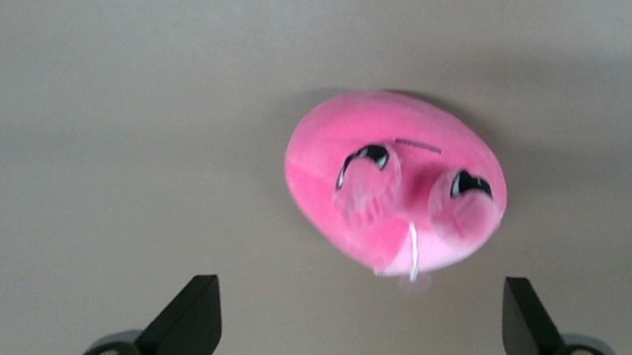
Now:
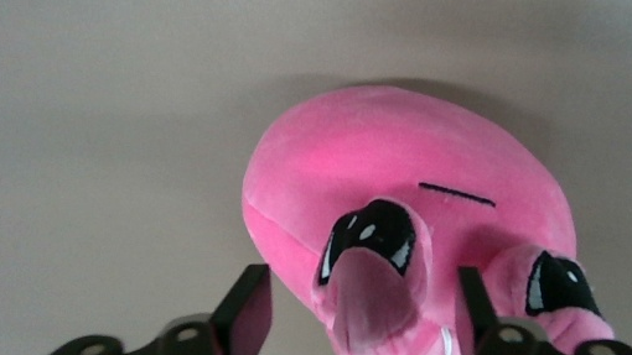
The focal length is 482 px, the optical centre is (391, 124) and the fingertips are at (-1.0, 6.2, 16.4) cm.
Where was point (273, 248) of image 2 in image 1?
[306, 190]
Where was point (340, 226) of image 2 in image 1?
[348, 158]
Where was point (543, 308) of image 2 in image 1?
[459, 193]
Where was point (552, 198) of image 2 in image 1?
[479, 152]
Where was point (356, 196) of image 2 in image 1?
[358, 145]
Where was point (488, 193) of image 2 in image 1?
[437, 145]
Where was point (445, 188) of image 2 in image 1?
[410, 142]
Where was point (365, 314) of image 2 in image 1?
[361, 185]
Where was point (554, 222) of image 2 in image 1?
[478, 163]
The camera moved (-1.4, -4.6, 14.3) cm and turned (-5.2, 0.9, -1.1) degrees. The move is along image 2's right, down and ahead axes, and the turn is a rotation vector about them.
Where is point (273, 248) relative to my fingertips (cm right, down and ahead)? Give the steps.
Match in image 1: (306, 190)
Lens distortion: small
With the camera's turn undone = (306, 190) rotated by (5.2, -0.9, 1.1) degrees = (298, 144)
Shift in y = 144 - 248 = -104 px
Pixels from centre = 144 - 124 = 20 px
Depth = (focal length * move down - pixels from centre * move ahead) / shift = (482 * (-4.6) - 20 * 14.3) / (-104) = (-2217.2 - 286) / (-104) = -2503.2 / (-104) = 24.1 cm
Right of the camera = (x - centre x) * depth / focal length = (273 - 391) * 24.1 / 482 = -5.9 cm
Down from the camera = (y - centre y) * depth / focal length = (248 - 124) * 24.1 / 482 = 6.2 cm
Offset = (right, down, depth) - fingertips = (-5.9, 6.2, 24.1) - (-1.0, 6.2, 16.4) = (-4.9, 0.0, 7.7) cm
Between the fingers? no
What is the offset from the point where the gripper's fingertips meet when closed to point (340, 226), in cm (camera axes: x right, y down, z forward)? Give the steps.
Match in image 1: (348, 158)
Lens distortion: small
With the camera's turn undone = (348, 158) rotated by (5.2, -0.9, 1.1) degrees = (340, 113)
Shift in y = 113 - 226 = -113 px
Pixels from centre = 113 - 124 = -11 px
Depth = (focal length * move down - pixels from centre * move ahead) / shift = (482 * (-4.6) - (-11) * 14.3) / (-113) = (-2217.2 - (-157.3)) / (-113) = -2059.9 / (-113) = 18.2 cm
Right of the camera = (x - centre x) * depth / focal length = (340 - 391) * 18.2 / 482 = -1.9 cm
Down from the camera = (y - centre y) * depth / focal length = (226 - 124) * 18.2 / 482 = 3.9 cm
Offset = (right, down, depth) - fingertips = (-1.9, 3.9, 18.2) - (-1.0, 6.2, 16.4) = (-0.9, -2.3, 1.8) cm
Between the fingers? no
